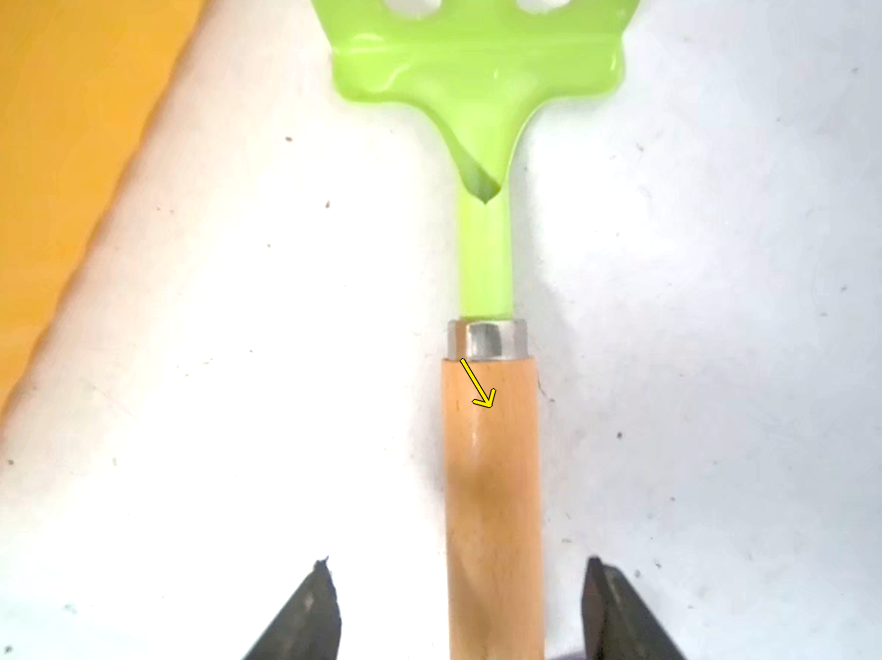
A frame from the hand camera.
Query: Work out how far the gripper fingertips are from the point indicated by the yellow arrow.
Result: 3.5 cm.
